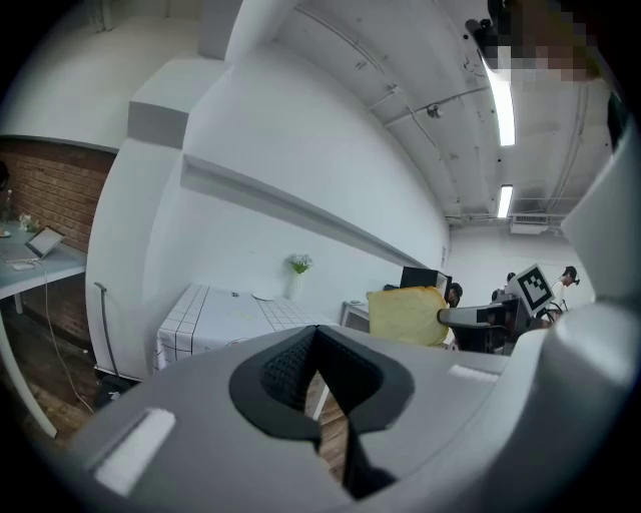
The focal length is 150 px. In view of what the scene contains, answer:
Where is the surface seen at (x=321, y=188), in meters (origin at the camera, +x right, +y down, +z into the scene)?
(0.010, -0.501, 1.097)

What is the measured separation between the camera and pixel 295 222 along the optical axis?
1.16 metres

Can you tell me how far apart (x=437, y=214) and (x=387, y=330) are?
4081mm

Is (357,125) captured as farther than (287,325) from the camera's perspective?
Yes

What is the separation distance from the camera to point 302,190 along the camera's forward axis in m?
1.01

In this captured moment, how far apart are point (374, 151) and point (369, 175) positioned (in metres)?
0.39

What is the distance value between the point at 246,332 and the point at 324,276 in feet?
3.00

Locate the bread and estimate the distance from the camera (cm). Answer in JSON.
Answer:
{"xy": [407, 315], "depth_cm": 22.6}

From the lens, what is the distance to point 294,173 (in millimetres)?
963

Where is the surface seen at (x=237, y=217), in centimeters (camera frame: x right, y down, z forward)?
(-54.1, -24.3, 91.7)

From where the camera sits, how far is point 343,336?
0.09 m

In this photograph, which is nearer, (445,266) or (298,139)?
(298,139)

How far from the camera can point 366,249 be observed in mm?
1663

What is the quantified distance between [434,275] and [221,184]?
176.4 centimetres

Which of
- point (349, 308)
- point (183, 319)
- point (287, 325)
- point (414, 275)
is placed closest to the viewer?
point (183, 319)

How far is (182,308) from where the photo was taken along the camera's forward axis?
462 millimetres

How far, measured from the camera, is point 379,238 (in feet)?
5.19

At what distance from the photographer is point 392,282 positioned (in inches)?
81.48
